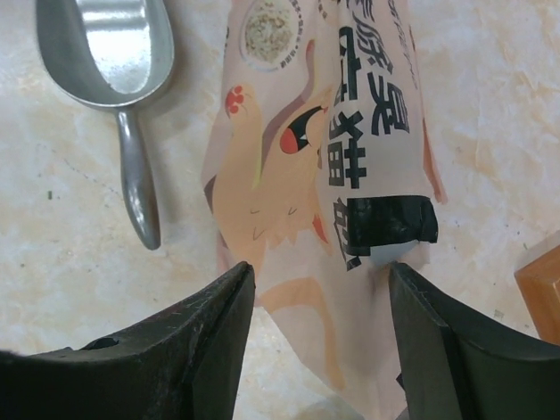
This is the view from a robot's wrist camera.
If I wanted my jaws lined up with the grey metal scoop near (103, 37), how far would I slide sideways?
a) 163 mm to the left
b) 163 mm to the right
a
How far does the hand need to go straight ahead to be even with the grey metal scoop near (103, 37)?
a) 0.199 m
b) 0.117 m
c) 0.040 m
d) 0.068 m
a
